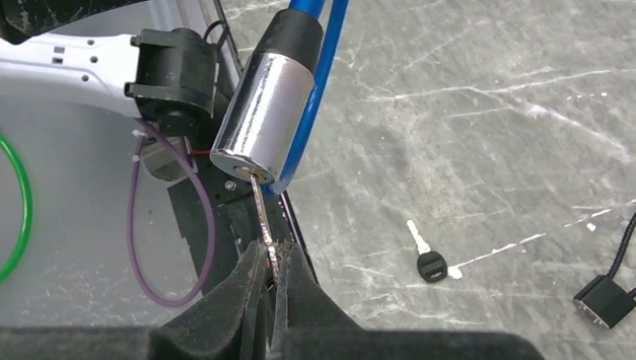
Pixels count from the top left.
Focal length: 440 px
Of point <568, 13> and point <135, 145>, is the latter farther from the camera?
yep
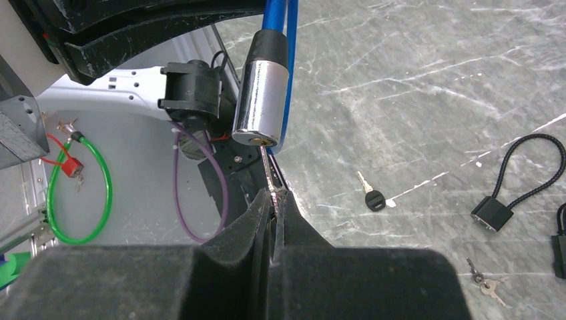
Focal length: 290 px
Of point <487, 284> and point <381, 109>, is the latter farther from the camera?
yep
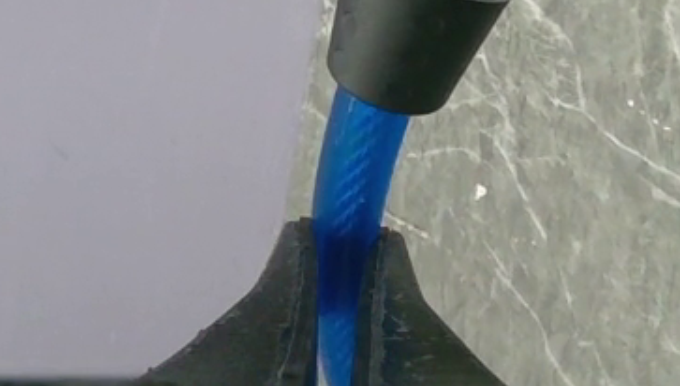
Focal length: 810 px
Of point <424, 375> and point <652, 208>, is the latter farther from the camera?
yep
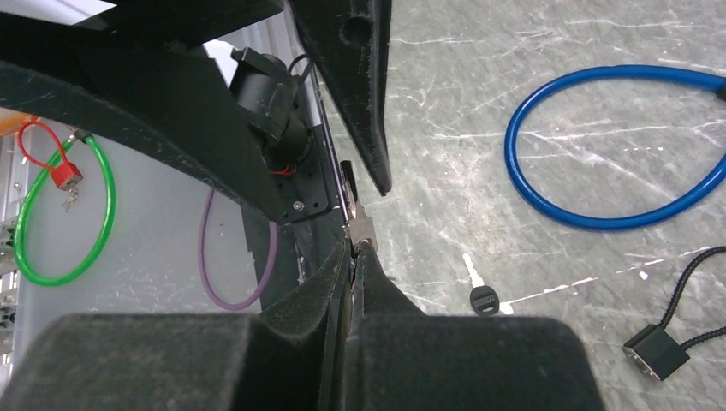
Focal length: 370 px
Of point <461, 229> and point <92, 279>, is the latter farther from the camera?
yep
